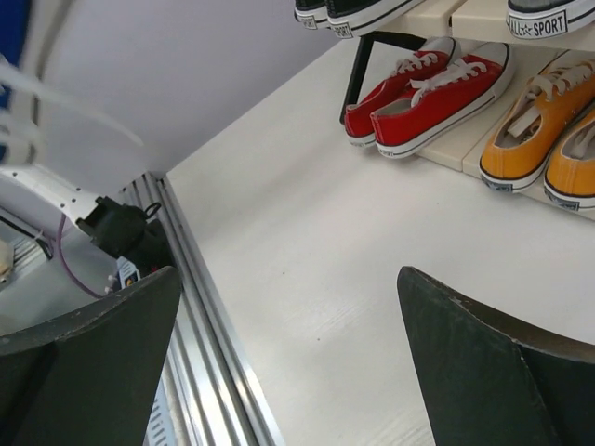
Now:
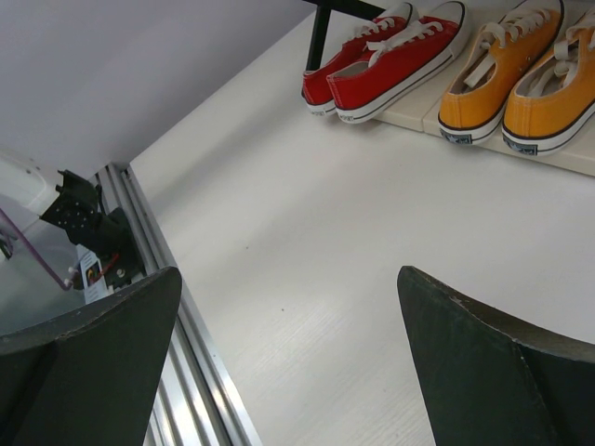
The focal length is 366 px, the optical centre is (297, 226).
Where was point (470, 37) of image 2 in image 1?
[513, 79]
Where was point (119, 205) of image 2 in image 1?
[156, 216]
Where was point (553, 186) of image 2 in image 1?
[592, 241]
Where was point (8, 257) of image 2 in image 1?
[49, 259]
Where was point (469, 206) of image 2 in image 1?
[505, 253]
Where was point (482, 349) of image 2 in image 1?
on the gripper
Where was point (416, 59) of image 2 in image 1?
[459, 100]
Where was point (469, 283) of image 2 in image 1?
hidden
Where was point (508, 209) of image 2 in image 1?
[545, 260]
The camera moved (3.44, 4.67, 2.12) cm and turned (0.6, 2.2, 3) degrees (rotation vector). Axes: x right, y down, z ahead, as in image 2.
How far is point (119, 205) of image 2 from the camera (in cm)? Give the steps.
Same point in image 1: (156, 216)
Lens distortion: small
With the camera's turn undone = (156, 216) rotated by (-0.6, -2.2, -3) degrees = (139, 228)
Disparity in y = 228 - 205 = 23 px
Pixels from centre = 228 - 226 = 2 px
Depth = (focal length * move down - pixels from centre * move ahead) / disparity = (366 * 4.67 - 2 * 2.12) / 23 = (1709.22 - 4.24) / 23 = 1704.98 / 23 = 74.1 cm
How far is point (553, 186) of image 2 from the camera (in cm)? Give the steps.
Same point in image 1: (592, 241)
Lens distortion: small
With the camera's turn undone = (592, 241) rotated by (-0.6, -2.2, -3) degrees = (570, 230)
Disparity in y = 230 - 186 = 44 px
Pixels from centre = 230 - 226 = 4 px
Depth = (focal length * move down - pixels from centre * move ahead) / disparity = (366 * 4.67 - 4 * 2.12) / 44 = (1709.22 - 8.48) / 44 = 1700.74 / 44 = 38.7 cm
